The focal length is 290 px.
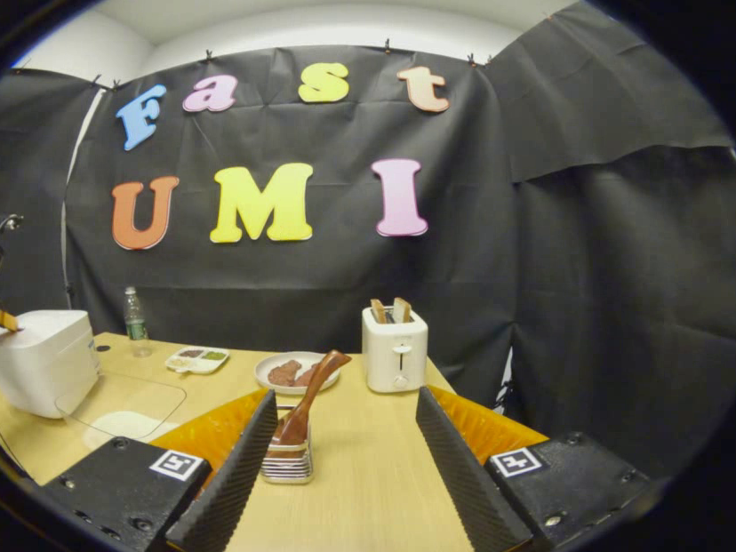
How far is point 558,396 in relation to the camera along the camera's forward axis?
0.683m

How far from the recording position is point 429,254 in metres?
0.935

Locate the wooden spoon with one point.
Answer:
[315, 390]

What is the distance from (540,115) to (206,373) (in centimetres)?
137.5

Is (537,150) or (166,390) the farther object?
(537,150)

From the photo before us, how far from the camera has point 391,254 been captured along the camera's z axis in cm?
92.7

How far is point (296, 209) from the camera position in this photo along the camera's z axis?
2.956 ft

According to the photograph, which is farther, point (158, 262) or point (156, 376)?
point (158, 262)

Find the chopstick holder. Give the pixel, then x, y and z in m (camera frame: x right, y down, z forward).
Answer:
(287,460), at (-0.091, 0.254, 0.267)

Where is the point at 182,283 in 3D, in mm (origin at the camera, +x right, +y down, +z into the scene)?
(-635, 26, 835)

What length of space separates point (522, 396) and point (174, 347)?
1211 mm

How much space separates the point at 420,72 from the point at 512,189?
69.0 cm

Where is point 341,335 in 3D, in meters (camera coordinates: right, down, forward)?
(-0.086, 0.226, 0.932)

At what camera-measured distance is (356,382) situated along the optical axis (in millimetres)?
609

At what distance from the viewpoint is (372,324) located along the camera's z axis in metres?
0.580

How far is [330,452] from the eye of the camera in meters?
0.358

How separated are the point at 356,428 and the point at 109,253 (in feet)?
3.594

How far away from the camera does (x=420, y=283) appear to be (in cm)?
93.9

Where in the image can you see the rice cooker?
[39,360]
